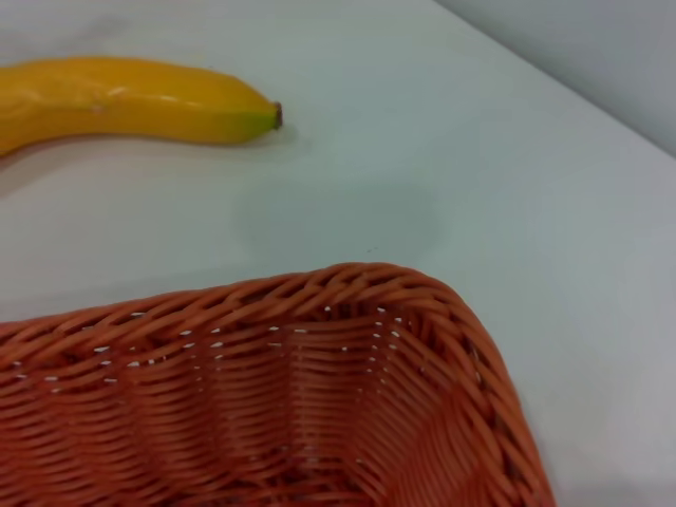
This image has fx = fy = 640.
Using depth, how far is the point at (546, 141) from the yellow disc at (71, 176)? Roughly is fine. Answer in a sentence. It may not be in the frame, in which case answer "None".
None

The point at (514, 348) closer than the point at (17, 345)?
no

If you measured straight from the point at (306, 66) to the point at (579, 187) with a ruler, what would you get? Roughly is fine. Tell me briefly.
Just about 6 in.

